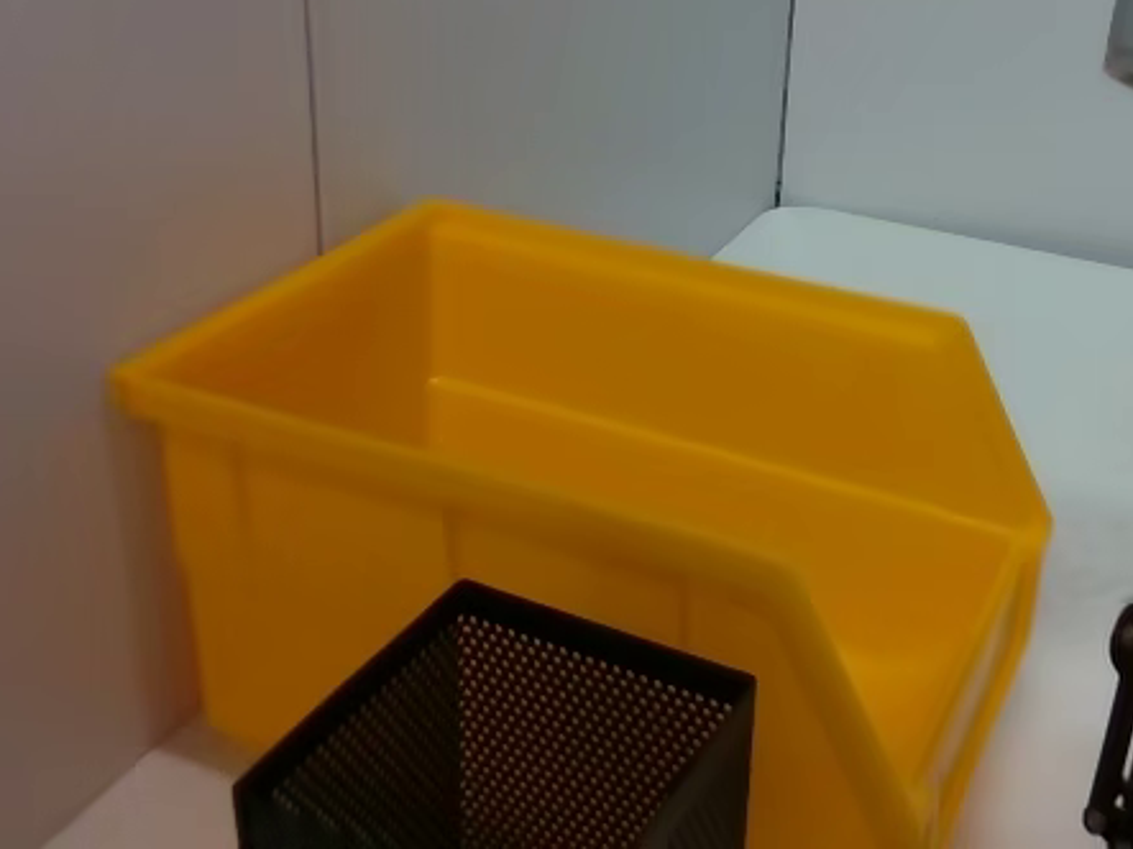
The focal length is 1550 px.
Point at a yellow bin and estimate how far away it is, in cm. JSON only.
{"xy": [755, 471], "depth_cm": 48.0}
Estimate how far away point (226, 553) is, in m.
0.40
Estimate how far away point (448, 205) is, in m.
0.50
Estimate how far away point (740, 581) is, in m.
0.34
